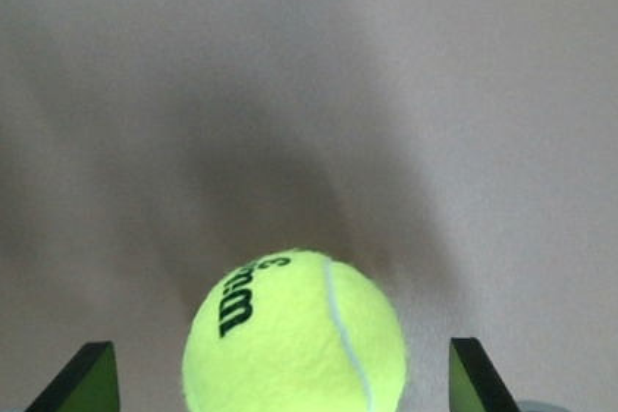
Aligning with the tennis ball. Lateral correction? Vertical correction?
0.4 centimeters to the right, 1.7 centimeters up.
